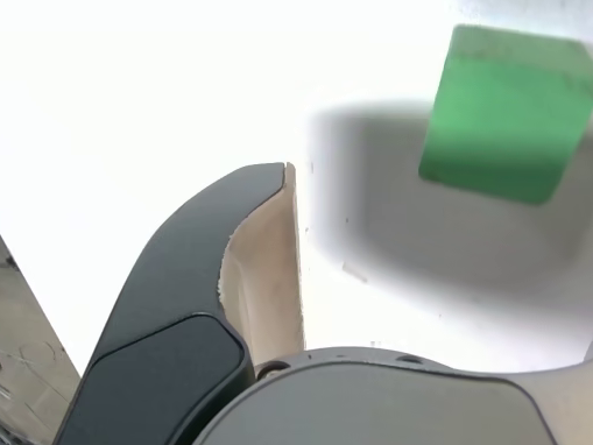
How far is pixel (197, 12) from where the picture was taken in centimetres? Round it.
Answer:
18 cm
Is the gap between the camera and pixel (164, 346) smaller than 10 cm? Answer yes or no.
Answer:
yes
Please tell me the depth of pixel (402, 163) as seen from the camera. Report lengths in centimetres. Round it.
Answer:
19 cm
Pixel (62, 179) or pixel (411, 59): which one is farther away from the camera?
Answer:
pixel (62, 179)
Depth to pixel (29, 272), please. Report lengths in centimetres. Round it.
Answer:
34 cm
